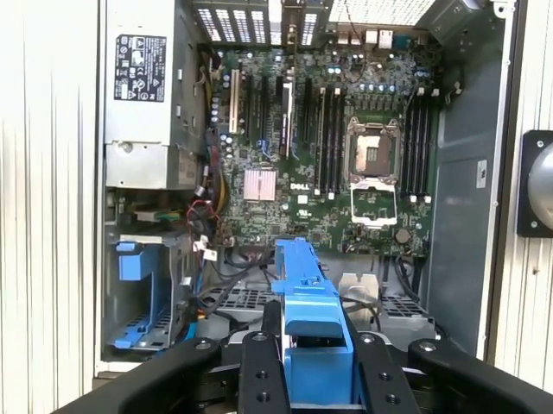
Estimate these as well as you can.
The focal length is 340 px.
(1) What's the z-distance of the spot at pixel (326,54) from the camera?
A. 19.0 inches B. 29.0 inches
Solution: A. 19.0 inches
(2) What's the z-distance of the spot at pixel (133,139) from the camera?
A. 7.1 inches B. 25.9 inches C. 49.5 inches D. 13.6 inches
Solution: D. 13.6 inches
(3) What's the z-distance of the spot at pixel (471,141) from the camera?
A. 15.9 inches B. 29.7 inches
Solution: A. 15.9 inches
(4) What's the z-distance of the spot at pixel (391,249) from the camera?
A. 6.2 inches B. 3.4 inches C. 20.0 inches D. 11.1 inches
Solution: C. 20.0 inches
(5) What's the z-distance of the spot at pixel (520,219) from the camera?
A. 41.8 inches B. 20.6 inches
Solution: B. 20.6 inches
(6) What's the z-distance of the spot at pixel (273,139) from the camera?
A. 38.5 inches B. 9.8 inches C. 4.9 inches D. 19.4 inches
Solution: D. 19.4 inches
